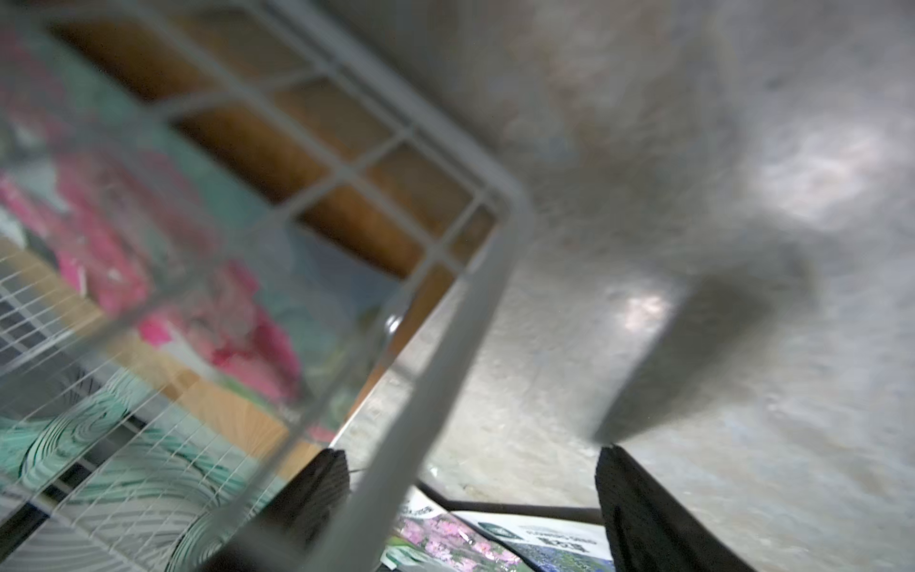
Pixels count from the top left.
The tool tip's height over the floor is 2.1 centimetres.
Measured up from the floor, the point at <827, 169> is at 0.0 centimetres.
